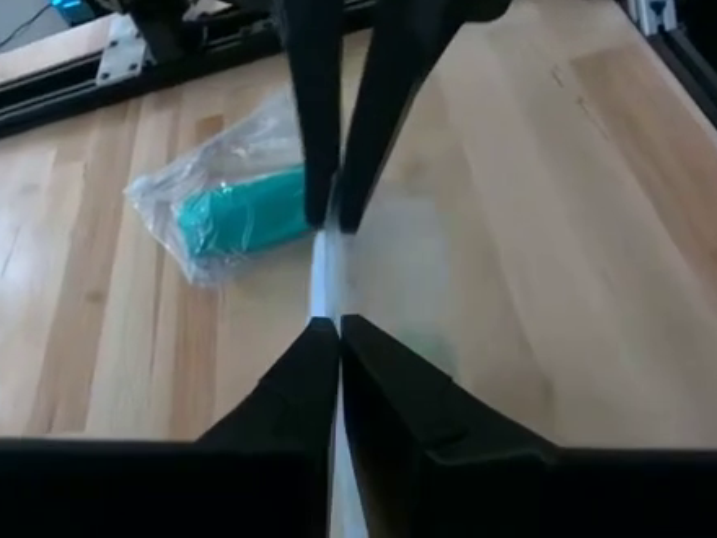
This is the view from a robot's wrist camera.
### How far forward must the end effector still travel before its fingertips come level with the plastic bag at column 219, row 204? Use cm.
23.0 centimetres more.

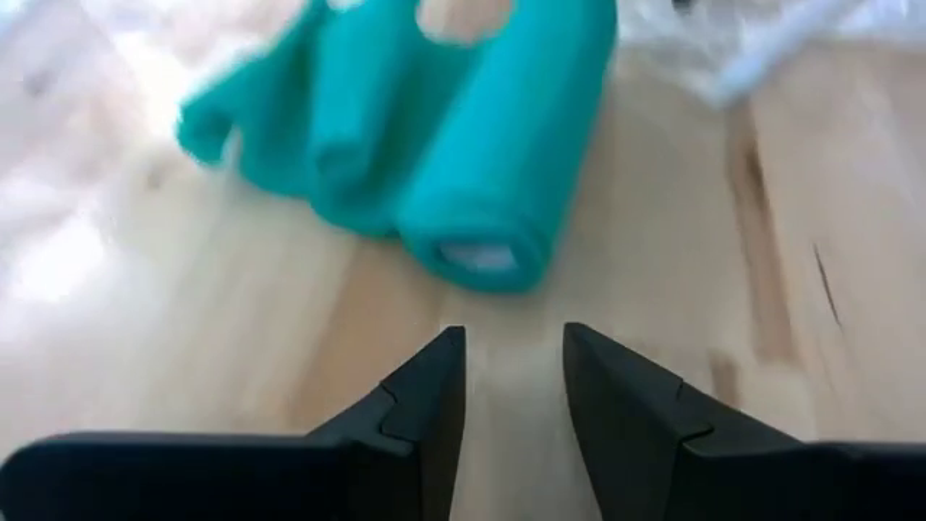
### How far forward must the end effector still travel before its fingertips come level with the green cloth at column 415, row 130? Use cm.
5.8 centimetres more.

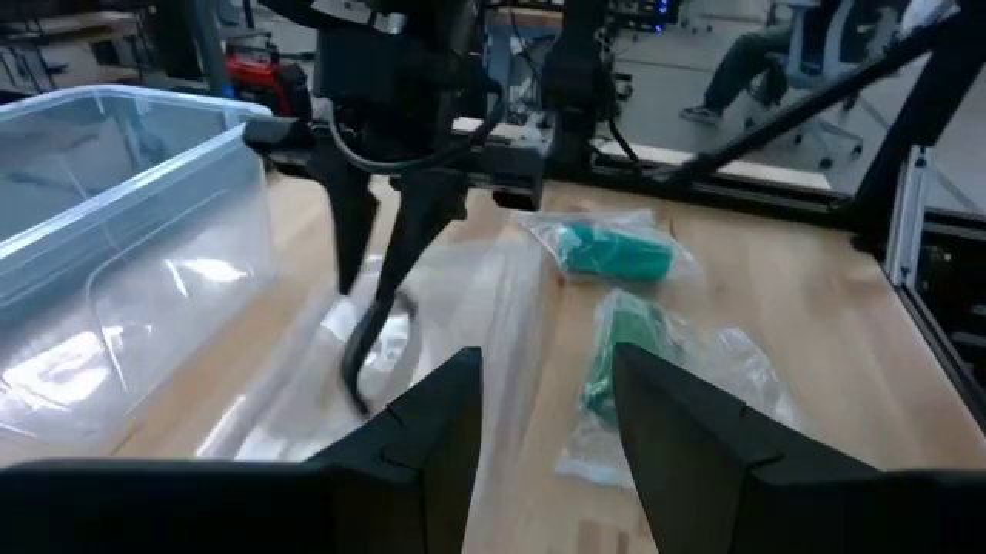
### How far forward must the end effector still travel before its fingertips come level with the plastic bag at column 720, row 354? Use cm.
27.2 centimetres more.

